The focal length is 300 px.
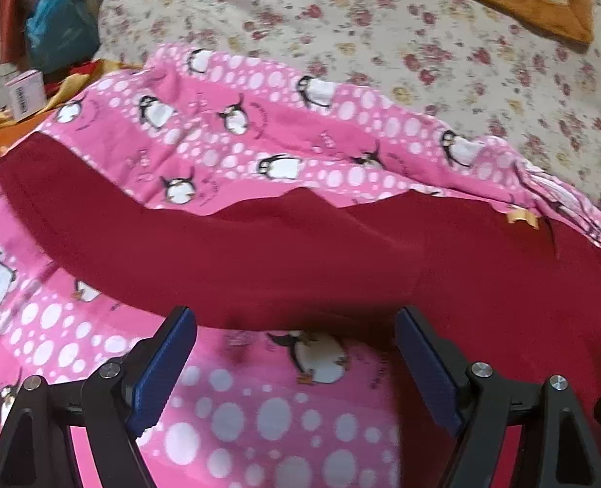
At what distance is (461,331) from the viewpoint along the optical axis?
0.173m

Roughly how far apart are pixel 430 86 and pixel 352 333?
1.077 feet

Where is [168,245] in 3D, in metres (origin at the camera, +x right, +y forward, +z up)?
(-0.103, 0.218, -0.002)

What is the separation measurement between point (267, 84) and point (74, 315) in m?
0.345

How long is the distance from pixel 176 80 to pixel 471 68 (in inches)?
16.54

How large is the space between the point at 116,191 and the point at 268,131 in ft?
0.668

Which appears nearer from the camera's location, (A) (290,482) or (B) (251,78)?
(A) (290,482)

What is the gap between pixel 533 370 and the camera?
148 mm

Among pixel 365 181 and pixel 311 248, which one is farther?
pixel 365 181

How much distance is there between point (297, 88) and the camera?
34.2 centimetres

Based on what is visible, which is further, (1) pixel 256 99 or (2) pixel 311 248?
(1) pixel 256 99

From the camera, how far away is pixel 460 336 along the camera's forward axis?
0.170 m

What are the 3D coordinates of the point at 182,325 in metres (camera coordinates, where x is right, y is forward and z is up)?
(-0.042, 0.098, -0.029)

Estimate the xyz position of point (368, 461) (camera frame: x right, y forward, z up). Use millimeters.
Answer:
(36, 124, -115)

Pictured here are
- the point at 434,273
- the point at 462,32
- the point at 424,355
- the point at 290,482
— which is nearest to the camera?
the point at 424,355

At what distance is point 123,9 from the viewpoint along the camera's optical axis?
0.393 metres

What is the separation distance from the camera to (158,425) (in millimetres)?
127

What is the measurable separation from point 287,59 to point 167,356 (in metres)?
0.410

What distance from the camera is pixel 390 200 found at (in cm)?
28.8

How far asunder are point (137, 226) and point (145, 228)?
0.40 inches

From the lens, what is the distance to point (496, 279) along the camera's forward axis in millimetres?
215

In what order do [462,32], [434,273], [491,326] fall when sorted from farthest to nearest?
[462,32] > [434,273] > [491,326]

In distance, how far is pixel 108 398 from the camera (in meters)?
0.058
